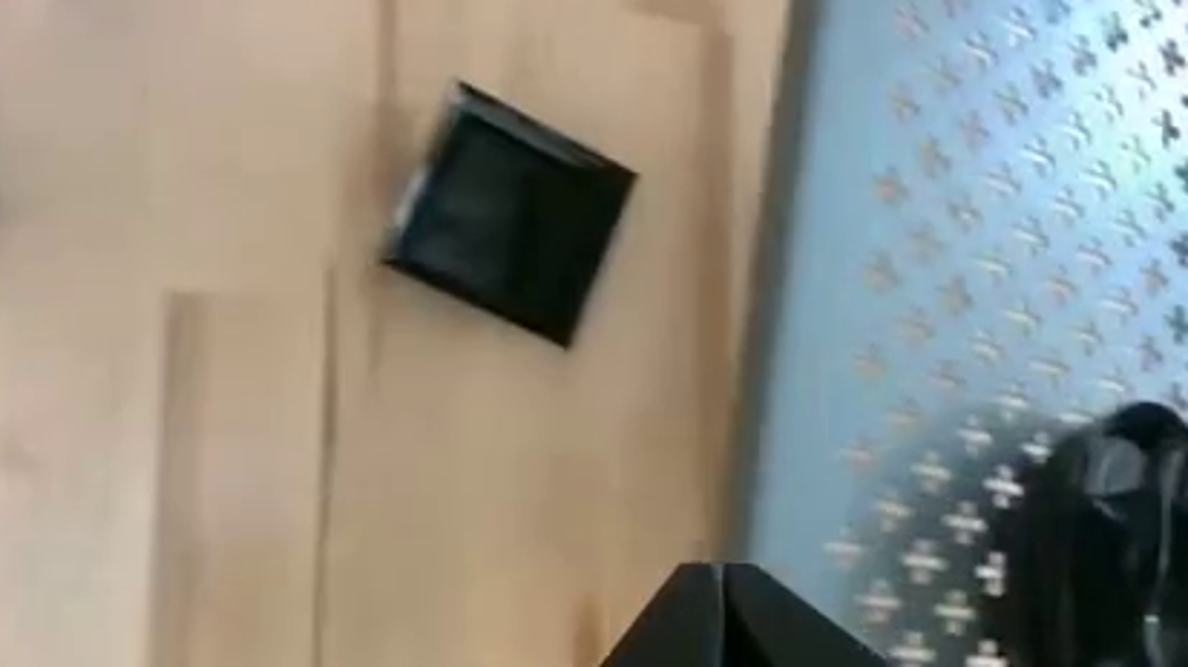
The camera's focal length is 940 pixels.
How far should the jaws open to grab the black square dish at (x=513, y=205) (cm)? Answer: 6.1
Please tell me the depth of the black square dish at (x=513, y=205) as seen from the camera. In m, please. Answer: 0.297
